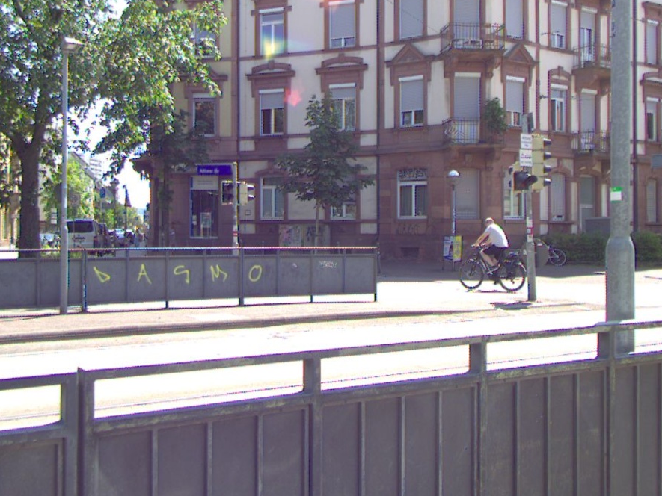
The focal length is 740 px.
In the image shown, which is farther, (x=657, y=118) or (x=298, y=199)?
(x=657, y=118)

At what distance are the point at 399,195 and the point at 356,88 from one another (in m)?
4.91

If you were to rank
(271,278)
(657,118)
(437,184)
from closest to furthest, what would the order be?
1. (271,278)
2. (437,184)
3. (657,118)

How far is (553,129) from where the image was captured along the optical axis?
1320 inches

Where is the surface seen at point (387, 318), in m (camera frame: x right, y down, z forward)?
(0.85, 1.07, 11.83)

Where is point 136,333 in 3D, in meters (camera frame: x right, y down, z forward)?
(-2.60, 1.10, 9.64)

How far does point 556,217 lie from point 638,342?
2487 centimetres

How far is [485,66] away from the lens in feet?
101

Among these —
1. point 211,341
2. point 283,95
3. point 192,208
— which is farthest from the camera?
point 192,208

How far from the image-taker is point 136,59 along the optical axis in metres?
16.1

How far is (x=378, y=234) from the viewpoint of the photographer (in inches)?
1260

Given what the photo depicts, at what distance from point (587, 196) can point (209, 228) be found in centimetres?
1761

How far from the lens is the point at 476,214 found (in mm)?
30947

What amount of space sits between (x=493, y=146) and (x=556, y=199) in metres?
5.75

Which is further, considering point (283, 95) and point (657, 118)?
point (657, 118)

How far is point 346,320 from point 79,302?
4.21m

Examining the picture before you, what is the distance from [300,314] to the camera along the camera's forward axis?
1156cm

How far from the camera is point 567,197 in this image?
112ft

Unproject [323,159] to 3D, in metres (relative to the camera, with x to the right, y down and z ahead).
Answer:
(-0.34, -3.28, 28.28)

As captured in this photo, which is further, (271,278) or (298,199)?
(298,199)

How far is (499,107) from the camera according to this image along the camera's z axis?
29.7 metres

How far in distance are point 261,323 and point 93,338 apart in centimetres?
259

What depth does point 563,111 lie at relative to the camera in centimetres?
3395
